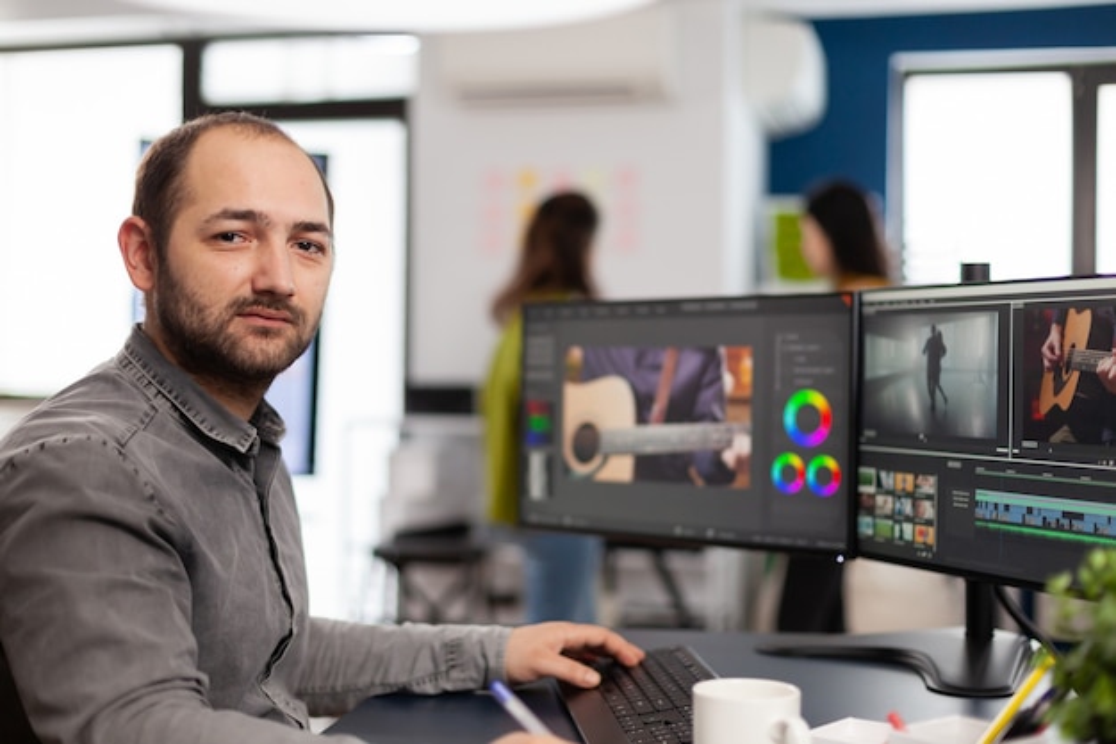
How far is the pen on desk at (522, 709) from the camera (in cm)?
108.7
